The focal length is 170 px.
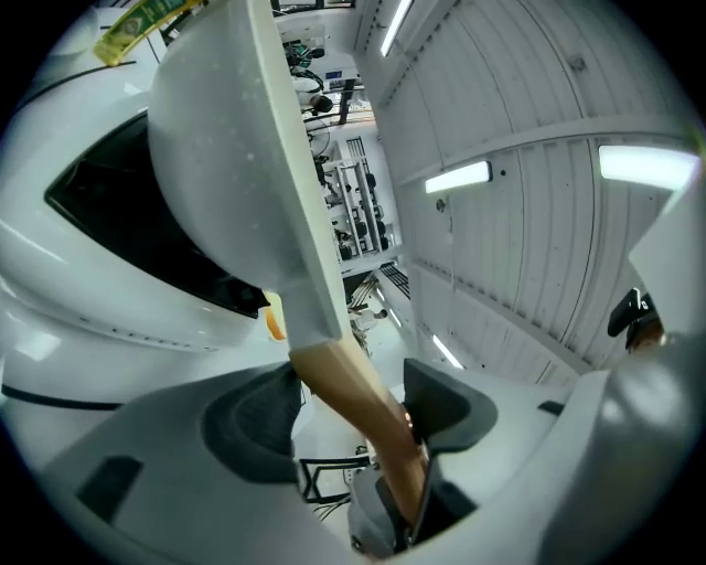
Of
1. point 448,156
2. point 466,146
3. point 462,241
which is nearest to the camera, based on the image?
point 466,146

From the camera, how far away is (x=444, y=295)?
3.098 metres

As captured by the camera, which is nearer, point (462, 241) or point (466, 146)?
point (466, 146)

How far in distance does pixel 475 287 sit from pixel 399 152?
303.2 centimetres

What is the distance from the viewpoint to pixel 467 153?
1.369 meters

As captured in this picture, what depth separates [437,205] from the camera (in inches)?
81.26

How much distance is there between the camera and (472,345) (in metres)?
2.453

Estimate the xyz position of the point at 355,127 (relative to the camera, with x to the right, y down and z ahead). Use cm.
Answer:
(19.1, -470.8, 397.0)

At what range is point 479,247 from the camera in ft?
6.412

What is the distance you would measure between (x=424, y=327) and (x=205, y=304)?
4856mm

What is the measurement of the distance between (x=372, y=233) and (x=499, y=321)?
2.666m

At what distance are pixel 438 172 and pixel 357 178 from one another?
1555 millimetres

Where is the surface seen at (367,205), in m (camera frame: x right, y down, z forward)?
(0.359, -1.501, 3.072)

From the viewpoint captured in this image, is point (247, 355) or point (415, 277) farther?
point (415, 277)

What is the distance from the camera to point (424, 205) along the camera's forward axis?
9.563 feet

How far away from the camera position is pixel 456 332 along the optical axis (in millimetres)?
2915

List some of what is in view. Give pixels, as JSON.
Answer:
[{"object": "handle", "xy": [353, 392]}, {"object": "stove glass", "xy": [122, 211]}]

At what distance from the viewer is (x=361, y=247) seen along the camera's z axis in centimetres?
336.9
